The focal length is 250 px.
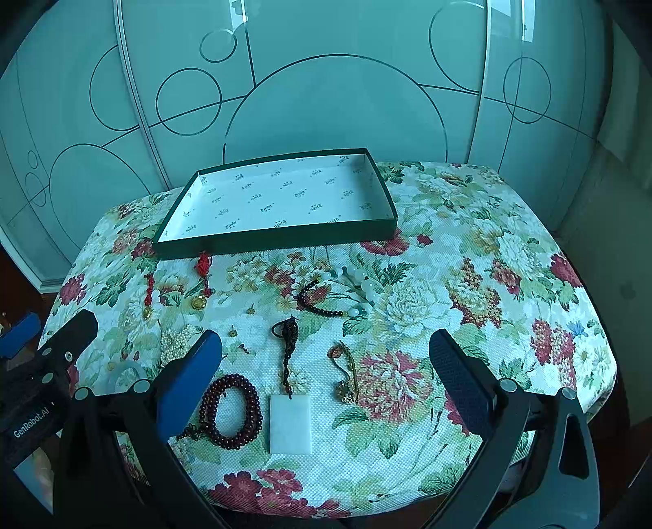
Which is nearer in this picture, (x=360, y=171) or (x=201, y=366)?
(x=201, y=366)

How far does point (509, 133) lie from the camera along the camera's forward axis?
18.26 inches

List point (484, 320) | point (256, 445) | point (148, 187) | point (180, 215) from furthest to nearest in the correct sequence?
point (148, 187)
point (180, 215)
point (484, 320)
point (256, 445)

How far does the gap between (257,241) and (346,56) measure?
0.365 m

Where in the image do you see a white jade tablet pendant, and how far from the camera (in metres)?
[288,425], 0.175 metres

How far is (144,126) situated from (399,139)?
55.7cm

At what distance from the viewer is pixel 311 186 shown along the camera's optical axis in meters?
0.405

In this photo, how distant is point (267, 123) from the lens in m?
0.429

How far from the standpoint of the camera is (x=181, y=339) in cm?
22.3

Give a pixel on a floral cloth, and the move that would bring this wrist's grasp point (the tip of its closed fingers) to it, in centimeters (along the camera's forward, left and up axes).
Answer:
(489,285), offset (12.7, -19.5, 0.9)

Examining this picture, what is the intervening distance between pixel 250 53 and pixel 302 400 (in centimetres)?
51.9

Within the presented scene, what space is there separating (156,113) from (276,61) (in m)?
0.271

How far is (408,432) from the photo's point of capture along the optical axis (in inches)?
6.51

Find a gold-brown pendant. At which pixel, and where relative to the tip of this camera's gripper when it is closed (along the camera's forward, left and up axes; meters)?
(345,376), offset (0.076, -0.016, -0.063)

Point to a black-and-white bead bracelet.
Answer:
(326, 307)

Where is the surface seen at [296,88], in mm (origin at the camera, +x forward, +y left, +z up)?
(381, 54, 322)

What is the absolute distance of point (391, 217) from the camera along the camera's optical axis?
0.313 meters

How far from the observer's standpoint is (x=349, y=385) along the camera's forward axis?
0.649 feet

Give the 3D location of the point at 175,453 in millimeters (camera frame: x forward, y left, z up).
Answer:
(150, 140, -177)

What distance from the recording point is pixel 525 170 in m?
0.545

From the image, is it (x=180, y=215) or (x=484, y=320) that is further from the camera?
(x=180, y=215)
